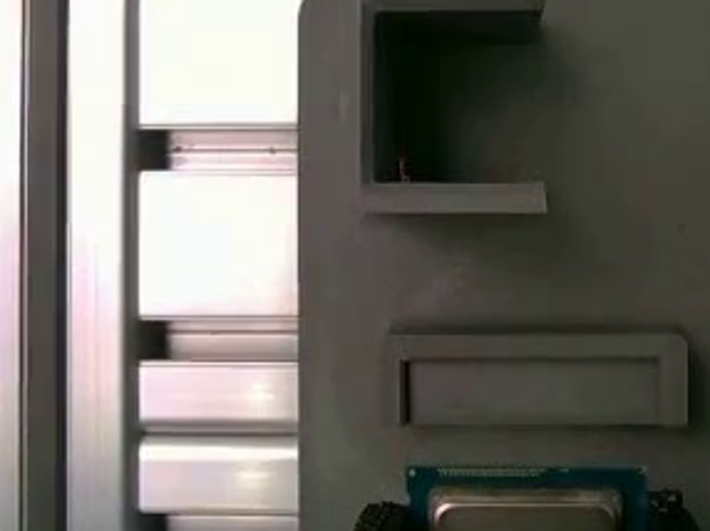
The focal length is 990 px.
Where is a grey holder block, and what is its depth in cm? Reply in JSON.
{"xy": [495, 380], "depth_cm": 18.8}
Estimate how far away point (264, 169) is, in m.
0.207
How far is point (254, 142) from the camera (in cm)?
20.8
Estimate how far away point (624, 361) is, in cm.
18.7
